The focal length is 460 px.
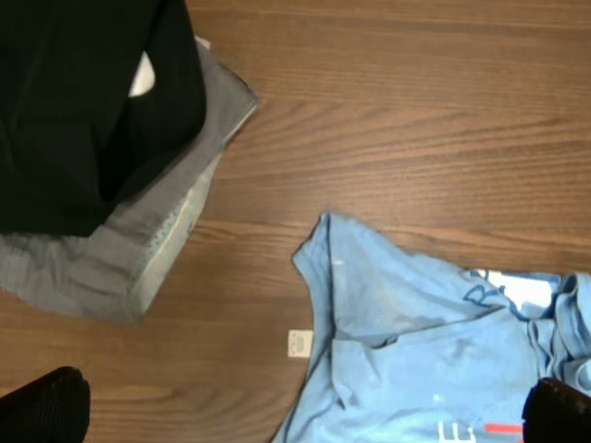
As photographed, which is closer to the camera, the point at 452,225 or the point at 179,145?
the point at 179,145

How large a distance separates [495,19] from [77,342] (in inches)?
20.78

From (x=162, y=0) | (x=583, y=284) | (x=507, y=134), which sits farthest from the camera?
(x=507, y=134)

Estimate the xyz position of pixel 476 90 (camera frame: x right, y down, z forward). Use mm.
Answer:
(185, -134, 466)

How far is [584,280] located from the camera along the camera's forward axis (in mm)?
422

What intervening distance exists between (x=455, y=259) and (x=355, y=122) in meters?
0.168

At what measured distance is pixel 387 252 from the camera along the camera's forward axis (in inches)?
17.38

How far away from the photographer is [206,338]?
0.446m

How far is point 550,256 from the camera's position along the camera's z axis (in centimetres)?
45.4

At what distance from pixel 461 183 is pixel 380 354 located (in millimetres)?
187

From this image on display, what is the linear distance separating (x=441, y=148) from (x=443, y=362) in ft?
0.684

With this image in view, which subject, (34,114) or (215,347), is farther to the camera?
(215,347)

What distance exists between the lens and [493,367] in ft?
1.380

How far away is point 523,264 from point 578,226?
70 mm

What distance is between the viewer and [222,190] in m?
0.456

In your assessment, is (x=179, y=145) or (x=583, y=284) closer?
(x=179, y=145)

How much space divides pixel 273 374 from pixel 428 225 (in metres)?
0.211

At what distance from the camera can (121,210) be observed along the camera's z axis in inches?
14.76

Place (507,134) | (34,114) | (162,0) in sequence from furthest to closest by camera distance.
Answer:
(507,134), (162,0), (34,114)

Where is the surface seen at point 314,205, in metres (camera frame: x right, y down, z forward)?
(0.019, -0.016, 0.456)

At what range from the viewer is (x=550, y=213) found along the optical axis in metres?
0.458

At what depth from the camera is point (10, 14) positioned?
1.062 feet

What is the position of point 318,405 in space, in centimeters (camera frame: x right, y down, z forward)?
(2.3, 17.5, 43.4)
